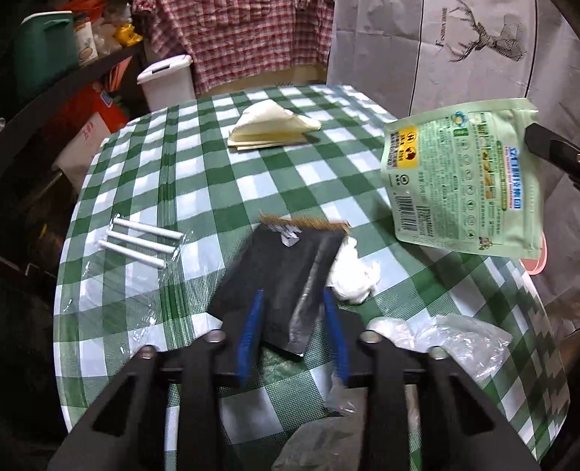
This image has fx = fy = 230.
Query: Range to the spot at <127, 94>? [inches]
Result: 23.6 inches
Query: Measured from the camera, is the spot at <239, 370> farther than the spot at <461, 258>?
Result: No
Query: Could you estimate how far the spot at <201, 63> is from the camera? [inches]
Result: 27.1 inches
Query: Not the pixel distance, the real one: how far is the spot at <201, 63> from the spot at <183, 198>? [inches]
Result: 34.2 inches
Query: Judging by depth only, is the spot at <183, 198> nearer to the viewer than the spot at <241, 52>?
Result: Yes
